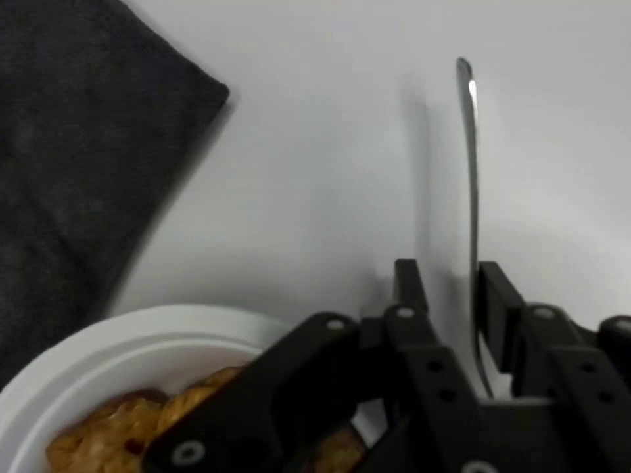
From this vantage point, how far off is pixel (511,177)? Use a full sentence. Pixel (511,177) sits 19.1cm from the camera.
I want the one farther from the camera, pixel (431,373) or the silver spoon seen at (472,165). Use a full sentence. Out of pixel (431,373) and the silver spoon seen at (472,165), the one further from the camera is the silver spoon seen at (472,165).
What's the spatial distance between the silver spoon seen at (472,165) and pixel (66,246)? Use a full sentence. The vector from the silver spoon seen at (472,165) to pixel (66,246) has a length of 15.9cm.
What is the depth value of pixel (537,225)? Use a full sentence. Pixel (537,225) is at a depth of 18.7cm.
